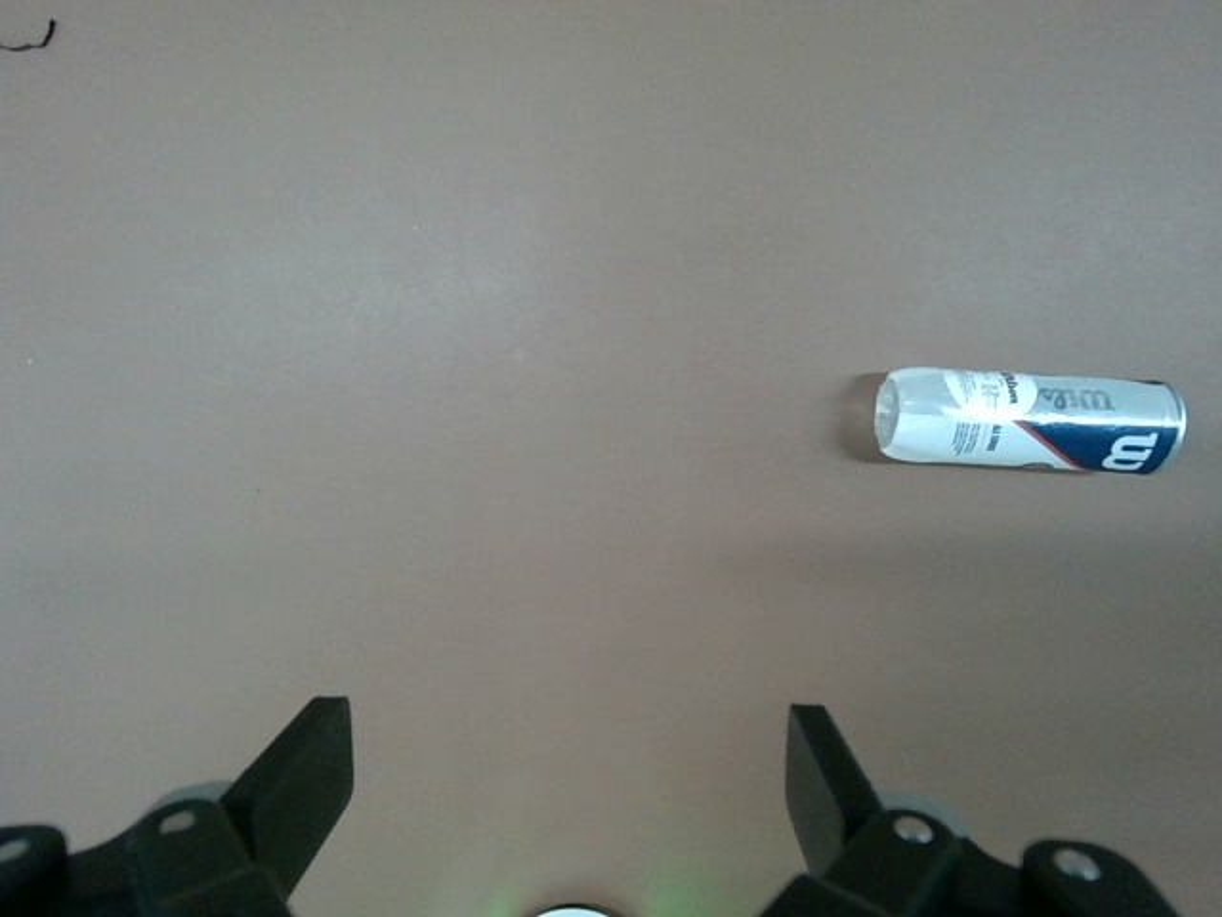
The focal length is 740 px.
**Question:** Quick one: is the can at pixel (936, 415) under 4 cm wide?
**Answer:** Nope.

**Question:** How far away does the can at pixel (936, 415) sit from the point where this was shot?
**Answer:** 55.8 cm.

